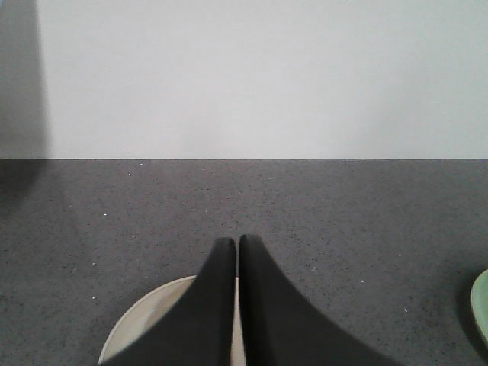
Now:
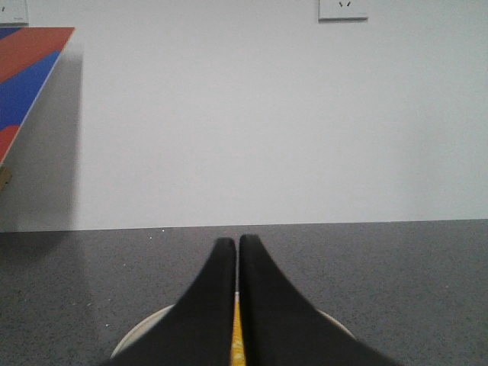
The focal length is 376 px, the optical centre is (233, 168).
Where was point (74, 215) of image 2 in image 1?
[46, 143]
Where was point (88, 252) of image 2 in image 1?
[68, 195]
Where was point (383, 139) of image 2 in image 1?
[372, 79]
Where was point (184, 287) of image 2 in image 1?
[163, 248]
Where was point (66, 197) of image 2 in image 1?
[36, 127]
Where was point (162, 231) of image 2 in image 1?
[140, 165]
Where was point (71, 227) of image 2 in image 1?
[45, 155]
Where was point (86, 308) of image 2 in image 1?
[72, 274]
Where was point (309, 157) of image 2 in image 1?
[292, 95]
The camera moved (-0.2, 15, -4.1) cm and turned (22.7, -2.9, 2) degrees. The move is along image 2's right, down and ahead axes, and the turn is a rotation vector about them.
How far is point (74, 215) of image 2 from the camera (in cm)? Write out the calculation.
Match in image 1: (46, 143)
Lens distortion: small
Corrected for the turn = (46, 143) rotated by (-22.7, 2.9, -2) degrees = (61, 302)
Disparity in y = 302 - 215 = 87 px
Pixels from centre = 302 - 168 = 134 px
Depth = (focal length * move down - pixels from centre * move ahead) / disparity = (376 * 15 - 134 * (-4.1)) / 87 = (5640 - (-549.4)) / 87 = 6189.4 / 87 = 71.1 cm
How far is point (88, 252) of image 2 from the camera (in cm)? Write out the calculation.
Match in image 1: (68, 195)
Lens distortion: small
Corrected for the turn = (68, 195) rotated by (-22.7, 2.9, -2) degrees = (76, 362)
Disparity in y = 362 - 252 = 110 px
Pixels from centre = 362 - 168 = 194 px
Depth = (focal length * move down - pixels from centre * move ahead) / disparity = (376 * 15 - 194 * (-4.1)) / 110 = (5640 - (-795.4)) / 110 = 6435.4 / 110 = 58.5 cm
